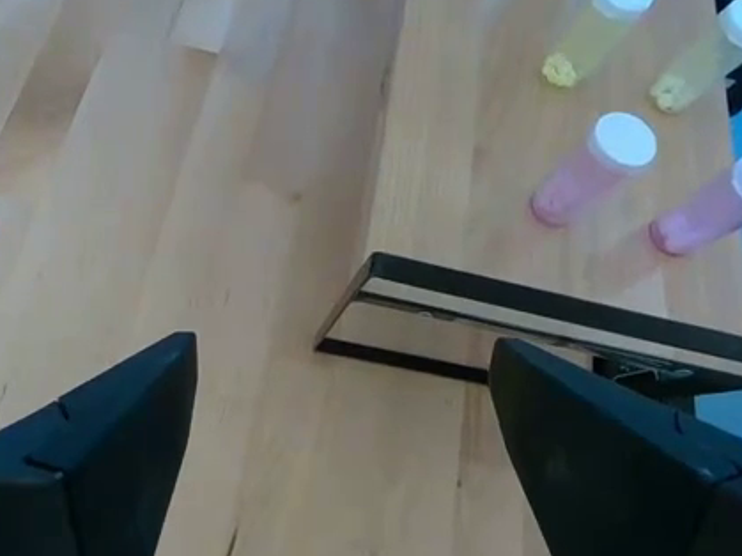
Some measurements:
[request] If this photo were rotated 180 degrees, would the pink bottle near column 613, row 156 end up right of centre?
[reply] no
[request] Which way should the camera turn, right or left, for the pink bottle near column 613, row 156 to still be visible after whatever is at the centre of the current view has left the frame?
[reply] right
